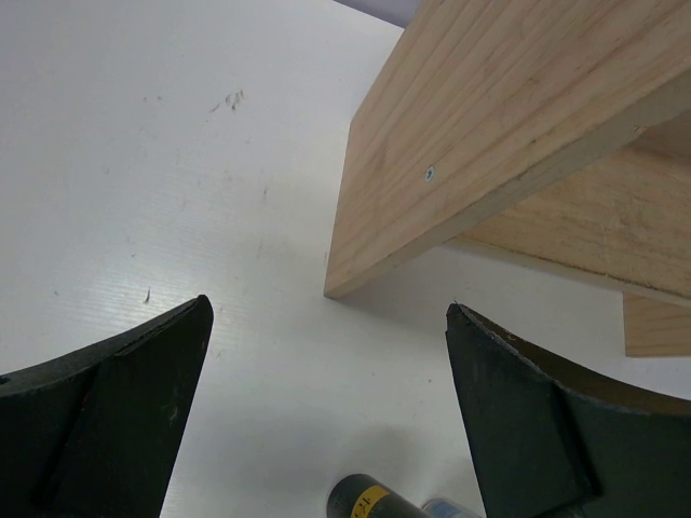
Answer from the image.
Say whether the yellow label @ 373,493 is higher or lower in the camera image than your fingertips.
Lower.
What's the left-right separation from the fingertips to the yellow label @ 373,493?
Right 1.1 inches.
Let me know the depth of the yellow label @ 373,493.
12.6 inches.
